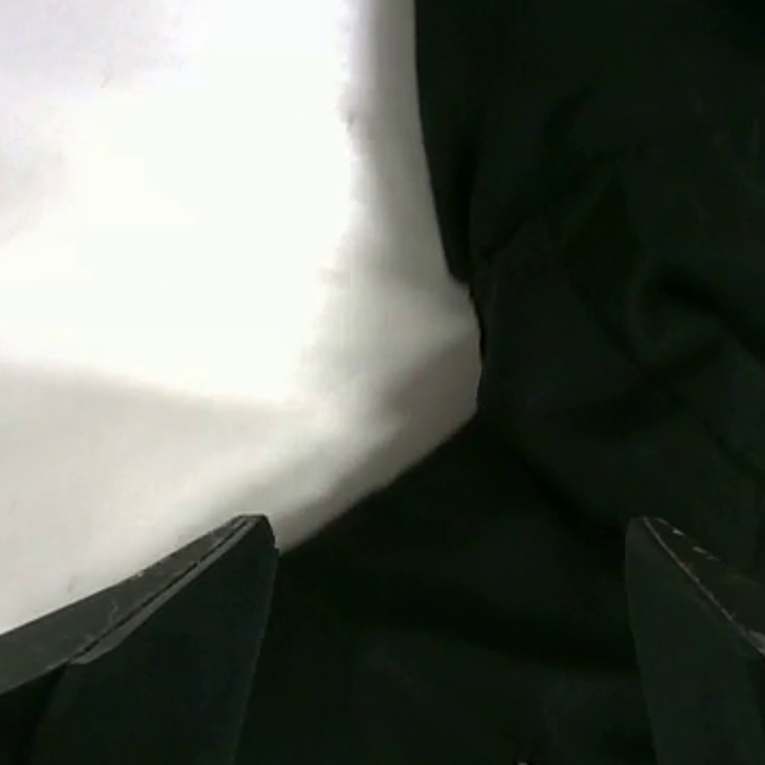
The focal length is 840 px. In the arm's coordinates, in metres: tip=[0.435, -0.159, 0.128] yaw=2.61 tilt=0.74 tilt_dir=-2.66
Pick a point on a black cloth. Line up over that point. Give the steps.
Black cloth: at (729, 228)
Spot straight below the gripper: (304, 405)
Offset right in the image ≈ 0.093 m
Offset up in the image ≈ 0.050 m
Image right, in the arm's axes = (cos(yaw), sin(yaw)) = (cos(2.61), sin(2.61)) = (-0.862, 0.507)
Image up, in the arm's axes = (-sin(yaw), cos(yaw)) = (-0.507, -0.862)
Move = offset right · image right + offset up · image up = 0.093 · (-0.862, 0.507) + 0.050 · (-0.507, -0.862) = (-0.106, 0.004) m
New position = tip + move = (0.435, -0.159) + (-0.106, 0.004) = (0.329, -0.155) m
Distance to move = √((-0.106)² + 0.004²) = 0.106 m
Lined up to begin with (within 0.02 m)? 0.106 ≥ 0.02, so no
